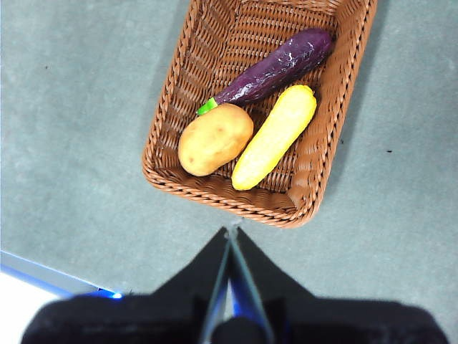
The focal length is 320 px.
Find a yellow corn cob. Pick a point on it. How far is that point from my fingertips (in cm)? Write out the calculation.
Where the fingertips would meet: pixel (234, 233), depth ≈ 13.4 cm
Yellow corn cob: pixel (291, 114), depth ≈ 34.4 cm
Forward = object depth - fingertip depth = 34.4 - 13.4 = 21.0 cm
Right of the fingertips ≈ 6.1 cm
Down from the fingertips ≈ -8.6 cm
Total distance = sqrt(forward^2 + right^2 + down^2) = sqrt(21.0^2 + 6.1^2 + (-8.6)^2) = 23.5 cm
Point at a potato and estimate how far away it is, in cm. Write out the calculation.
Position in the image: (215, 137)
Edges: (179, 161), (249, 116)
Apparent span = sqrt((249 - 179)^2 + (161 - 116)^2) = 83 px
Physical span ≈ 9.1 cm
Depth = focal length * physical span / apparent span = 320 * 9.1 / 83 = 35.1 cm
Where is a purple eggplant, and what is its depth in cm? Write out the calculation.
Position in the image: (303, 51)
Edges: (256, 63), (274, 90)
Apparent span = sqrt((274 - 256)^2 + (90 - 63)^2) = 32 px
Physical span ≈ 3.6 cm
Depth = focal length * physical span / apparent span = 320 * 3.6 / 32 = 36.0 cm
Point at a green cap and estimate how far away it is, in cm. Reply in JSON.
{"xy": [210, 104], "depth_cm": 37.4}
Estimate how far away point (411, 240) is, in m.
0.364
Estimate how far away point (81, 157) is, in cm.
43.1
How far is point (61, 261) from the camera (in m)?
0.419
